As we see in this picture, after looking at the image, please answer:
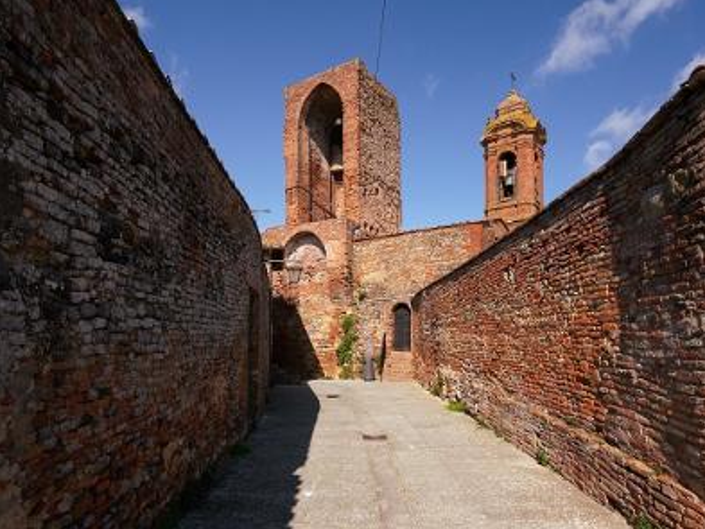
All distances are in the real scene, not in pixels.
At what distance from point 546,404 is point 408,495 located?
88.5 inches

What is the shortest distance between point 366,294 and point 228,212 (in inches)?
547

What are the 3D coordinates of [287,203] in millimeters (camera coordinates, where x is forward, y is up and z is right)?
(24064, 2635, -2816)

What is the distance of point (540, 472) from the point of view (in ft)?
22.1

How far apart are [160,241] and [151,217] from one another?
11.6 inches

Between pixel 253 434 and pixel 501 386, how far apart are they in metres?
4.10

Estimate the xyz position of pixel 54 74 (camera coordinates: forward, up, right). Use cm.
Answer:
(326, 113, -177)

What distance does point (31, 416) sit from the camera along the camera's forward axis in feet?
9.83

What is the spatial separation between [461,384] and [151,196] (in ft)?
28.4

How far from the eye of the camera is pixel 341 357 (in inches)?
824

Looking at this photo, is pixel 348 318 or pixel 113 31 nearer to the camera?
pixel 113 31

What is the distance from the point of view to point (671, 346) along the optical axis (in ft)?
14.3

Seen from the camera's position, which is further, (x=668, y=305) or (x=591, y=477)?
(x=591, y=477)

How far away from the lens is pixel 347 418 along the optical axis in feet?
36.0

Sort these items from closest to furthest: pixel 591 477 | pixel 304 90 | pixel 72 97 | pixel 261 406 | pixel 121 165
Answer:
1. pixel 72 97
2. pixel 121 165
3. pixel 591 477
4. pixel 261 406
5. pixel 304 90

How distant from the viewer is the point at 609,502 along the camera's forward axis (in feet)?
17.4

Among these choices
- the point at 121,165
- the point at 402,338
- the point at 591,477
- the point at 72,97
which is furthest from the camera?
the point at 402,338

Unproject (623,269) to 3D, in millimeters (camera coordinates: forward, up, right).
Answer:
(5223, -50, 2478)

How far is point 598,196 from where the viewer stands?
5.79m

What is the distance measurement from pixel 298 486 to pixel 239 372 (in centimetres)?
272

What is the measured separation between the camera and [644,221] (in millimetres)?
4798

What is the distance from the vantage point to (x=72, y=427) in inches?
134

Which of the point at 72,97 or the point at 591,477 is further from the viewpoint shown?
the point at 591,477
